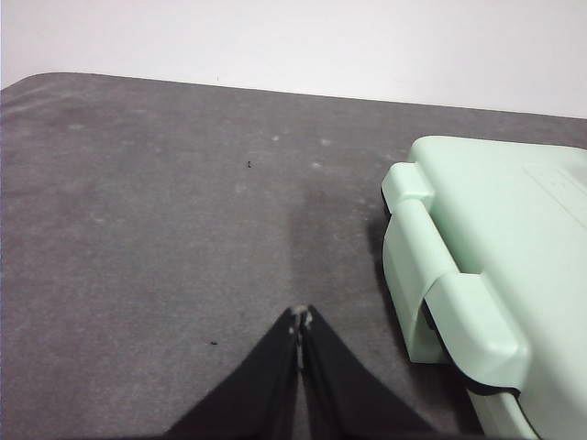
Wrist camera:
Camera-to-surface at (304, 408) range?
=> ~22.4 cm
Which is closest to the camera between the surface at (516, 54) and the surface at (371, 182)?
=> the surface at (371, 182)
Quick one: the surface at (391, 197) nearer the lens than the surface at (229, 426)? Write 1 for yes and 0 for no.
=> 0
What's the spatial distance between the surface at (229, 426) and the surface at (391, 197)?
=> ~24.4 cm
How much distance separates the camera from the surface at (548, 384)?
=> ~16.1 cm
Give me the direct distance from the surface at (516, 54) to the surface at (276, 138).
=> ~43.7 cm
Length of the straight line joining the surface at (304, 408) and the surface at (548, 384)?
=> ~11.9 cm
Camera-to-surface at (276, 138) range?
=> ~52.3 cm
